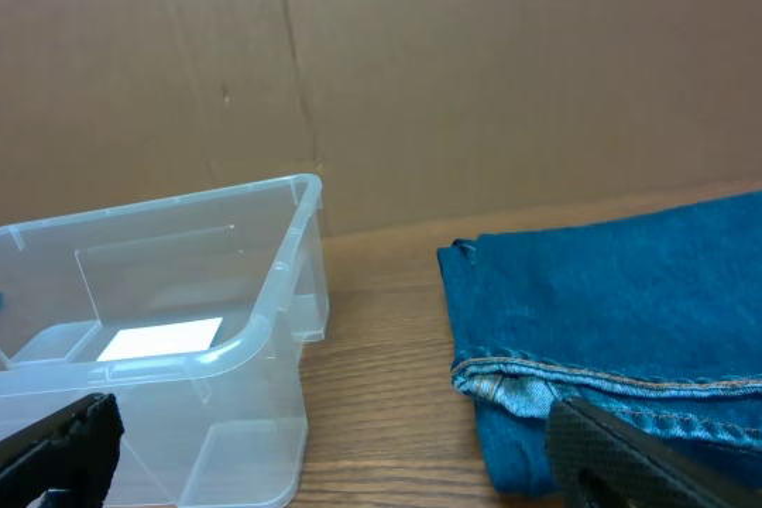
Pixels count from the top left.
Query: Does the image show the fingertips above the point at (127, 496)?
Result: Yes
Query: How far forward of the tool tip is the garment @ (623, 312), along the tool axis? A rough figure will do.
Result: Approximately 8 in
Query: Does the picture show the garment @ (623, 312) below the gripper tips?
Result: No
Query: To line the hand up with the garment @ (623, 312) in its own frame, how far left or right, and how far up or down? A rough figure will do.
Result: 8 in right, then 4 in down
